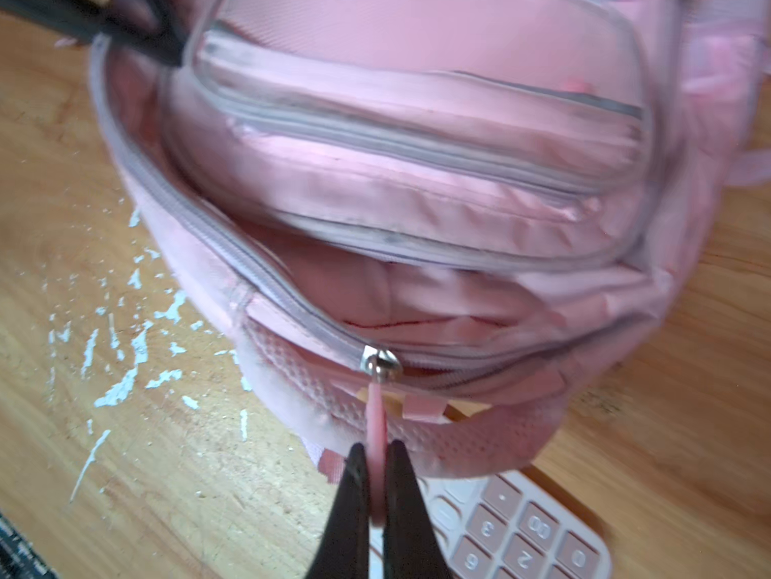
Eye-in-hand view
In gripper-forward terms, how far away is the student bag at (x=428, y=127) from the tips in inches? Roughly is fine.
4
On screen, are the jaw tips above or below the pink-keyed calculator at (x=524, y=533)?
above
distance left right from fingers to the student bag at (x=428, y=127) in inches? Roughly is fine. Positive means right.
1
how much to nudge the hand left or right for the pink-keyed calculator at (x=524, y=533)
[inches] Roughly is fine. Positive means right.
3
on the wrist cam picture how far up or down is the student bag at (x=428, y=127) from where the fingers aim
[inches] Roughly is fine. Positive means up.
3
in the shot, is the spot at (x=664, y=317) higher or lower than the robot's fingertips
higher
